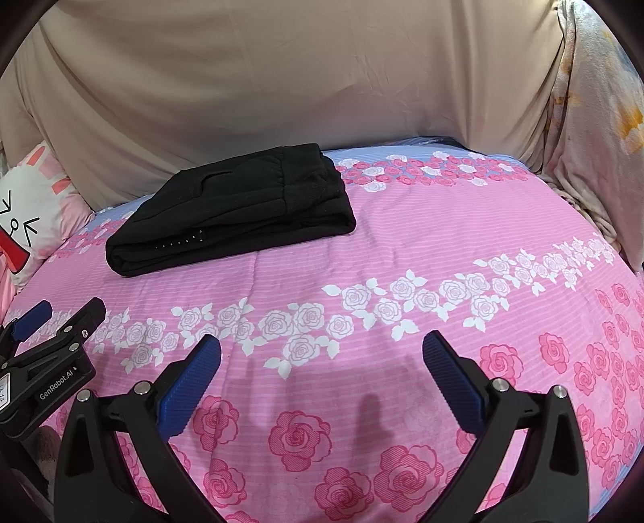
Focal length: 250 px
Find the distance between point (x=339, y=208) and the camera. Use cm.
25.2 cm, roughly.
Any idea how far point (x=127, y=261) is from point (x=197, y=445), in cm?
Around 24.2 cm.
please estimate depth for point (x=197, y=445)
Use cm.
Around 10.9 cm.
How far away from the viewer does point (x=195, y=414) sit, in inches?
5.0 in, roughly.
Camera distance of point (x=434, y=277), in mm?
Depth: 199 mm.
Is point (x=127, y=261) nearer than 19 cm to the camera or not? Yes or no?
no
